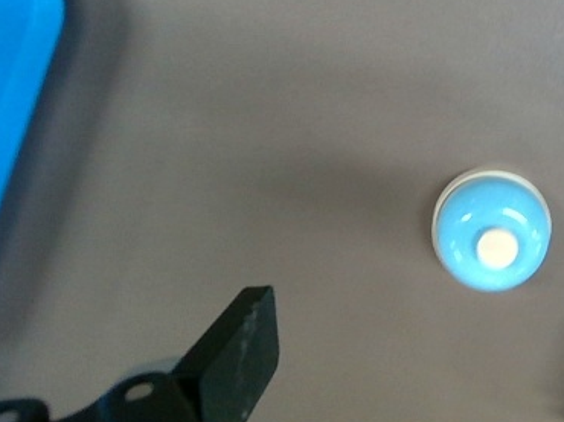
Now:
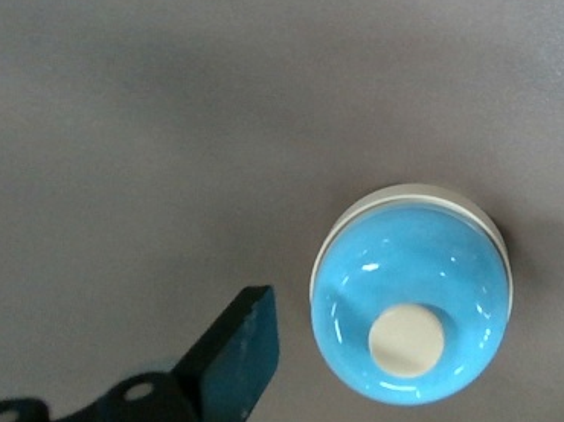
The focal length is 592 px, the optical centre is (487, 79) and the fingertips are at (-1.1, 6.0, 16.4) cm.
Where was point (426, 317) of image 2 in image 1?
[506, 237]
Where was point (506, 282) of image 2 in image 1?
[547, 217]
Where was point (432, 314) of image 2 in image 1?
[509, 235]
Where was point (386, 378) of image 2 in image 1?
[486, 270]
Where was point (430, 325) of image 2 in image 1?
[509, 240]
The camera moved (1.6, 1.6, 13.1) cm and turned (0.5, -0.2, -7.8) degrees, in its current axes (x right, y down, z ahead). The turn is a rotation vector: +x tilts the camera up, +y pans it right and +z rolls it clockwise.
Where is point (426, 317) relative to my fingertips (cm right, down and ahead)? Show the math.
Same point in image 1: (506, 237)
Lens distortion: small
Corrected for the turn = (506, 237) rotated by (-0.5, 0.2, 7.8) degrees = (486, 244)
Disparity in y = 244 − 317 = -73 px
Pixels from centre = 244 − 79 = 165 px
Depth = (focal length × move down − pixels from centre × move ahead) ÷ disparity = (592 × 1.6 − 165 × 13.1) ÷ (-73) = (947.2 − 2161.5) ÷ (-73) = -1214.3 ÷ (-73) = 16.6 cm
Right of the camera = (x − centre x) × depth ÷ focal length = (426 − 487) × 16.6 ÷ 592 = -1.7 cm
Down from the camera = (y − centre y) × depth ÷ focal length = (317 − 79) × 16.6 ÷ 592 = 6.7 cm
Offset = (right, down, depth) − fingertips = (-1.7, 6.7, 16.6) − (-1.1, 6.0, 16.4) = (-0.6, 0.7, 0.2) cm
If I closed now, would that point be between the fingertips? yes
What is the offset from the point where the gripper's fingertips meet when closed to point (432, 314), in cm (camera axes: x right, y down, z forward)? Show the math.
Same point in image 1: (509, 235)
Lens distortion: small
Corrected for the turn = (509, 235) rotated by (-0.5, 0.2, 7.8) degrees = (489, 242)
Disparity in y = 242 − 314 = -72 px
Pixels from centre = 242 − 79 = 163 px
Depth = (focal length × move down − pixels from centre × move ahead) ÷ disparity = (592 × 1.6 − 163 × 13.1) ÷ (-72) = (947.2 − 2135.3) ÷ (-72) = -1188.1 ÷ (-72) = 16.5 cm
Right of the camera = (x − centre x) × depth ÷ focal length = (432 − 487) × 16.5 ÷ 592 = -1.5 cm
Down from the camera = (y − centre y) × depth ÷ focal length = (314 − 79) × 16.5 ÷ 592 = 6.5 cm
Offset = (right, down, depth) − fingertips = (-1.5, 6.5, 16.5) − (-1.1, 6.0, 16.4) = (-0.4, 0.5, 0.1) cm
If I closed now, would that point be between the fingertips? yes
